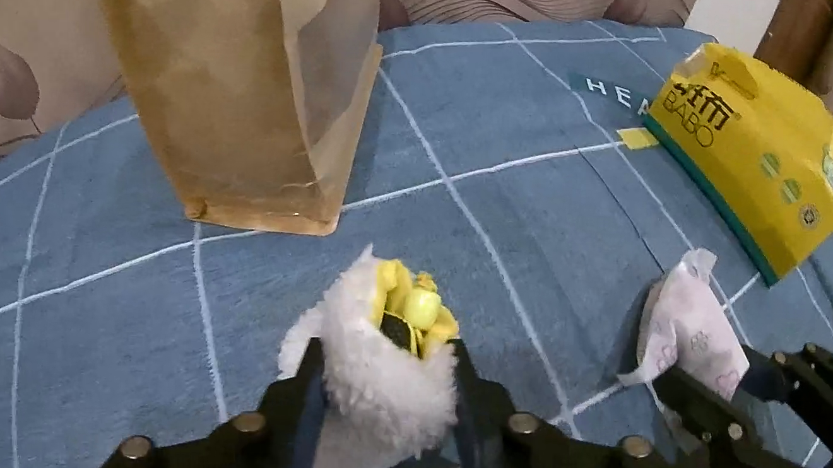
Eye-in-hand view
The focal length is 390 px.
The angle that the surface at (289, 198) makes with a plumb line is 5 deg.
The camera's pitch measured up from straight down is 34 deg.
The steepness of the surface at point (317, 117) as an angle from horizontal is 89 deg.
